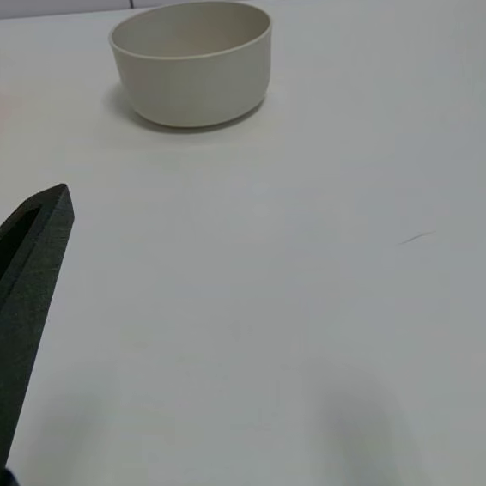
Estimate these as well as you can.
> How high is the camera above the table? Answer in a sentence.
The camera is at 18.7 centimetres.
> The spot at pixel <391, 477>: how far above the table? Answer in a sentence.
It's 0.0 centimetres up.
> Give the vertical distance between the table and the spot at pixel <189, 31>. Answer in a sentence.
It's 3.8 centimetres up.
